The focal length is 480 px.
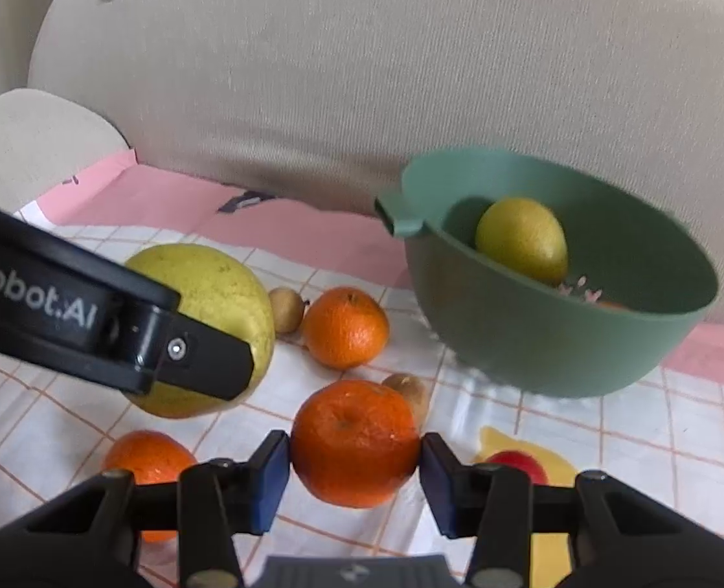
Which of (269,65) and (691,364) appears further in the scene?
(269,65)

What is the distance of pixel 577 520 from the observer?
0.074m

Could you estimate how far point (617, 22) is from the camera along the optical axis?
12.24 inches

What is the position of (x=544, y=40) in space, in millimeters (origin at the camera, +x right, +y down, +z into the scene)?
(146, -207, 333)

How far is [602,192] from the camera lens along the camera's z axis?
0.315 meters

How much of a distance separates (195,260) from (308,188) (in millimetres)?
309

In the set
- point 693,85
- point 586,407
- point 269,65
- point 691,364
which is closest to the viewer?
point 586,407

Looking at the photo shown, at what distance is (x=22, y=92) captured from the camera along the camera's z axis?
48.9 centimetres

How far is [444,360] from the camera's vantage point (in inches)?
10.40

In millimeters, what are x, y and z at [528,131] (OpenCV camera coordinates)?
(133, -132, 358)

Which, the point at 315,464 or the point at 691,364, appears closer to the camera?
the point at 315,464

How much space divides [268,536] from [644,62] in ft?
1.369

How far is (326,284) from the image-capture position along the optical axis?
0.313 metres

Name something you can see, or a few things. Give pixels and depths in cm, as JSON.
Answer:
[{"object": "orange mandarin", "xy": [355, 443], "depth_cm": 12.7}, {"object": "green bowl", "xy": [557, 359], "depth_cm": 19.9}]

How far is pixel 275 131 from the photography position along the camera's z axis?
1.402ft

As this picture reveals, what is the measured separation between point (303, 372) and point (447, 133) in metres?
0.237

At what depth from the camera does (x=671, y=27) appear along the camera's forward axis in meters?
0.297
